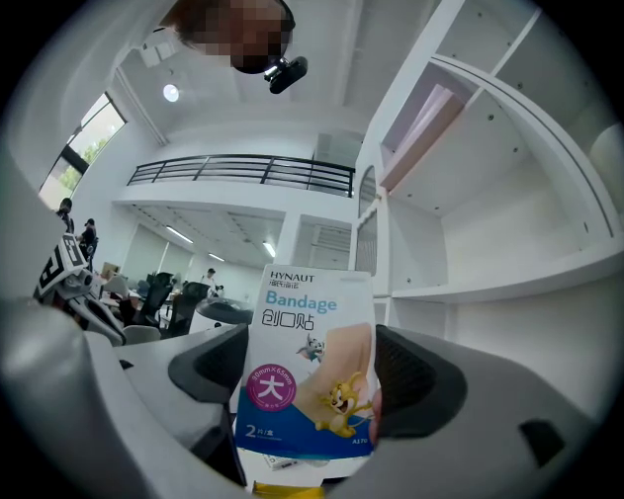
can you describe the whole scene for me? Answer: a gripper's two dark jaws are on either side of a white and blue bandage box with cartoon characters on it, and a fingertip shows at the box's edge. white shelves curve up on the right, and a balcony with a black railing runs across the back. on the left there are office chairs, some people and a window, and someone's blurred face is at the top.
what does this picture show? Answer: a fisheye view of a bandage box between a gripper's jaws in a bright white office with shelves and a balcony.
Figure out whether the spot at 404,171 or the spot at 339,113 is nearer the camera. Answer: spot at 404,171
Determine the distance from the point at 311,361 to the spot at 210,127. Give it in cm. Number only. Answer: 476
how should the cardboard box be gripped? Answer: gently by its sides, without crushing it
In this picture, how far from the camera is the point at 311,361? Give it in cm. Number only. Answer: 7
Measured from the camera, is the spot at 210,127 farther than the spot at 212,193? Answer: yes
